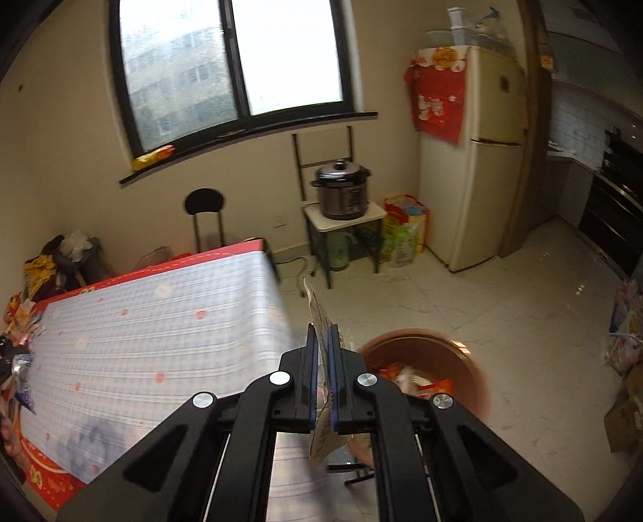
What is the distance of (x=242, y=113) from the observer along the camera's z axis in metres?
1.20

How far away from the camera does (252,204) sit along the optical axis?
144.6cm

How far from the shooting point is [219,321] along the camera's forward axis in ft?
1.48

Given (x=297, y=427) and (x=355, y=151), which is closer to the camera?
(x=297, y=427)

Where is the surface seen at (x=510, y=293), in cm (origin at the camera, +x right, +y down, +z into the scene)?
(123.1, 17.1, 125.1)

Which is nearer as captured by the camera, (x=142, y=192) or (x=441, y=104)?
(x=441, y=104)

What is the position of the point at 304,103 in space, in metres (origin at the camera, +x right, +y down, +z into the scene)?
(-0.095, -1.016, 1.294)

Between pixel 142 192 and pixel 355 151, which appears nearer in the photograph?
pixel 142 192

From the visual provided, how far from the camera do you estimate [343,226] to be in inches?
48.78

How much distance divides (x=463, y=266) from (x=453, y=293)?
0.23 meters

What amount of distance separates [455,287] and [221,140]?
5.320 feet

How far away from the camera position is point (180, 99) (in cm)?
101.1

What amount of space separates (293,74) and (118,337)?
1.55 meters

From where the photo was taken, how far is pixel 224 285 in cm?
53.1

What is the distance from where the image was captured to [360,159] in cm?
146.3

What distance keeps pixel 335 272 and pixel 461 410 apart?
1562 millimetres

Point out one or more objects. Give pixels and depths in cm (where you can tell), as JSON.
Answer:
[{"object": "bin", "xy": [466, 361], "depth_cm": 35.5}, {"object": "wrapper", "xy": [318, 317]}]

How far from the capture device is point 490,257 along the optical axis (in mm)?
1486
